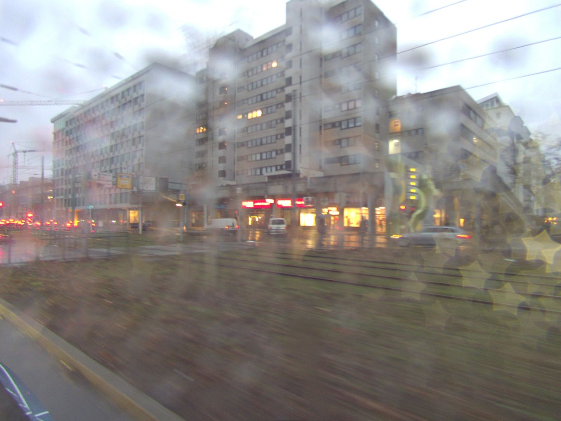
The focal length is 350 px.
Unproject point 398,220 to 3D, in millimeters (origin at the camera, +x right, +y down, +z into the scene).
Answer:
(11789, 932, 34685)

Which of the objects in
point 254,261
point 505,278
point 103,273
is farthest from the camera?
point 254,261

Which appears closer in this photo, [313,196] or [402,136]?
[313,196]

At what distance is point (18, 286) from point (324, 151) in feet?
170

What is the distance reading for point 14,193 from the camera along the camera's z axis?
5887cm

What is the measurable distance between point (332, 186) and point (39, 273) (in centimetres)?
3254

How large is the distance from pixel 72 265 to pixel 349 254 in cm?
1101

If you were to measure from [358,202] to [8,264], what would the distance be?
3312cm

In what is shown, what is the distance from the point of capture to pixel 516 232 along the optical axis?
4511 cm

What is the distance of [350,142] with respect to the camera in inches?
2192

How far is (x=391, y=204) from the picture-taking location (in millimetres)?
35315

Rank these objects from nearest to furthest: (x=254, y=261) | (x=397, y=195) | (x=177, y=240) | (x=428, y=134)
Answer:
(x=254, y=261) < (x=177, y=240) < (x=397, y=195) < (x=428, y=134)

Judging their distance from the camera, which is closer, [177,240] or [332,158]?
[177,240]

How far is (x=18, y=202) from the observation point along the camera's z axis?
59139 mm

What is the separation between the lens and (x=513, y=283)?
8.82m

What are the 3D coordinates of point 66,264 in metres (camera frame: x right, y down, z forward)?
(-7.25, 1.76, 12.05)

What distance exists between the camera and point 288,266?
11.8 metres

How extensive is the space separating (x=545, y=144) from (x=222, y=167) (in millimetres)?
53640

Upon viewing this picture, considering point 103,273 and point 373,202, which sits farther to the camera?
point 373,202

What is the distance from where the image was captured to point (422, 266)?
12.2 meters

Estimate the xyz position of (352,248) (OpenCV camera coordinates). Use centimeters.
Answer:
(342, 174, 1655)

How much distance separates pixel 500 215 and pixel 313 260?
126ft

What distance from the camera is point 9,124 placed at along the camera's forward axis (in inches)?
469
